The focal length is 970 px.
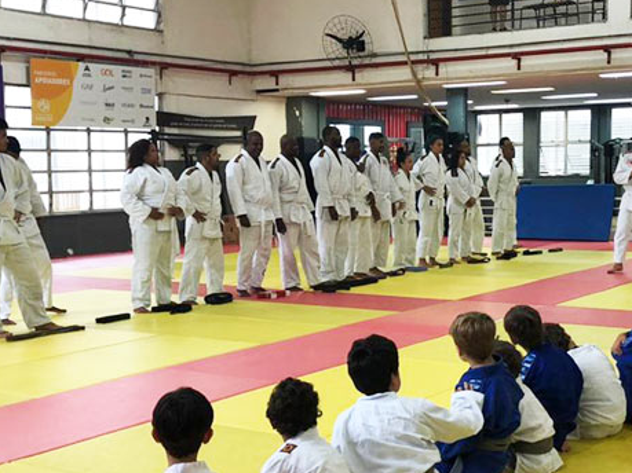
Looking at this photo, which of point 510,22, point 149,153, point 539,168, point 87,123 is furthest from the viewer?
point 539,168

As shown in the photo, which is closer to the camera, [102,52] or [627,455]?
[627,455]

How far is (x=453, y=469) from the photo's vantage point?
4.11 metres

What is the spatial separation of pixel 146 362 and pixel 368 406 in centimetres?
410

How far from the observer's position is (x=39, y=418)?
230 inches

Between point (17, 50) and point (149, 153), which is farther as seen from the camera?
point (17, 50)

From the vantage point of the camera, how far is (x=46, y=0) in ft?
55.6

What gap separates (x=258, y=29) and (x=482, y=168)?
9516mm

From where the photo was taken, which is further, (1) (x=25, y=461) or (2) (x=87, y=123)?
(2) (x=87, y=123)

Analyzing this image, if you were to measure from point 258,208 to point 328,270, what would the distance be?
5.37 feet

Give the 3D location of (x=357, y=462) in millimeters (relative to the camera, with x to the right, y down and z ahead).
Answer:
(158, 865, 3674)

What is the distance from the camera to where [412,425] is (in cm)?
366

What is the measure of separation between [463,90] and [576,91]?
13.6ft

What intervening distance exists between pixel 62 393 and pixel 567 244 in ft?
41.8

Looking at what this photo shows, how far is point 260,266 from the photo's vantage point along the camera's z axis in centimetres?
1121

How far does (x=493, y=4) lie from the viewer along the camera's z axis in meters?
18.8

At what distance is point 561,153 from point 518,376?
2302 cm

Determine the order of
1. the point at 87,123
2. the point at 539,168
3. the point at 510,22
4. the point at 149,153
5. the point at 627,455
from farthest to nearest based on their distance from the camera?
the point at 539,168 > the point at 510,22 > the point at 87,123 > the point at 149,153 > the point at 627,455

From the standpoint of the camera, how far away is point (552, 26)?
58.2ft

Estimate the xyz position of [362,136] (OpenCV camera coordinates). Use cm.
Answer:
(121, -255, 2495)

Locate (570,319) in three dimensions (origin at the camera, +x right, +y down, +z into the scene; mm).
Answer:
(2368, 773, 8868)

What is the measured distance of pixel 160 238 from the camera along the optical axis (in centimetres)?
1016

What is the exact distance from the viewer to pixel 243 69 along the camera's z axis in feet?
67.9
